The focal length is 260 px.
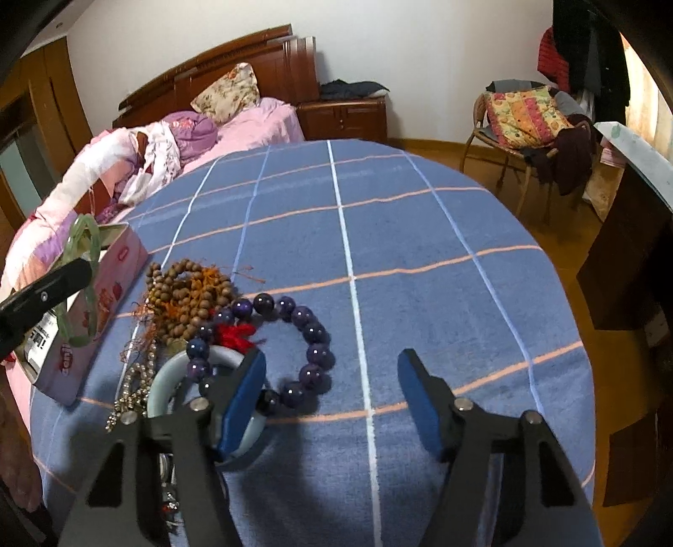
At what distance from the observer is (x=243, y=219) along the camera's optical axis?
0.795ft

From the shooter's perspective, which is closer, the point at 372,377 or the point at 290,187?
the point at 372,377

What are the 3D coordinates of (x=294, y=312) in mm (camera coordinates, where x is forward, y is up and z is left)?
(154, -15, 20)

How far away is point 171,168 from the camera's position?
0.77 meters

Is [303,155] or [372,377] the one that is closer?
[372,377]

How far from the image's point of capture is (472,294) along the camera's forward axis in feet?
0.48

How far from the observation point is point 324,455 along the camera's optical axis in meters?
0.10

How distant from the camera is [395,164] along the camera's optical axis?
26.2 cm

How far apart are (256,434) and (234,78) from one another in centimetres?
180.6

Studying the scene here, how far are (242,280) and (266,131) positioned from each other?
1.13 metres

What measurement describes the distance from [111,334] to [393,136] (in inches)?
79.38

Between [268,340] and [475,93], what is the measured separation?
2.08 m

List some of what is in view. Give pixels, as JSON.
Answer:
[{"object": "pale jade bangle", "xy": [176, 370]}, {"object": "purple bead bracelet", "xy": [303, 337]}, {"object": "silver bead chain", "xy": [131, 391]}, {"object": "green bracelet", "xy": [92, 309]}, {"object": "dark desk", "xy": [623, 253]}]

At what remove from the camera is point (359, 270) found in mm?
178

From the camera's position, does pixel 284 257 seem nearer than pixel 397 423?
No

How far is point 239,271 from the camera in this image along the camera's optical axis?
0.20 m

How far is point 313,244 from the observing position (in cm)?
20.3

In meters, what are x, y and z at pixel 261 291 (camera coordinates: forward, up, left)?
(0.181, -0.003, 0.048)
